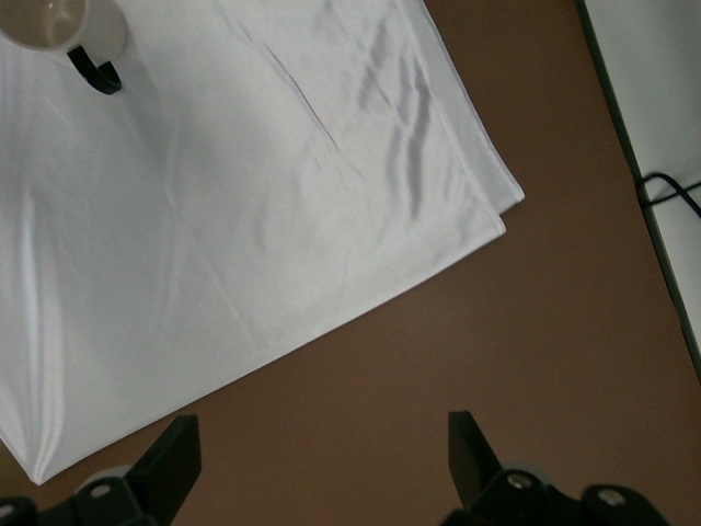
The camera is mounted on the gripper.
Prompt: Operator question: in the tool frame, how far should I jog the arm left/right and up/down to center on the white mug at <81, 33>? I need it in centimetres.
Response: left: 23.4, up: 24.3

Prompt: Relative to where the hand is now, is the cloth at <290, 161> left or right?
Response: left

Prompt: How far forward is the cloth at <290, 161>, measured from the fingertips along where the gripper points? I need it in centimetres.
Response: 35.2

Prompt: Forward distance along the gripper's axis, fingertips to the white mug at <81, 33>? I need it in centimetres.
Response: 25.0

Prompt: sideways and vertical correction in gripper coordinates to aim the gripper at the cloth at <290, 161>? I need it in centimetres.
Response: left: 5.9, up: 14.1

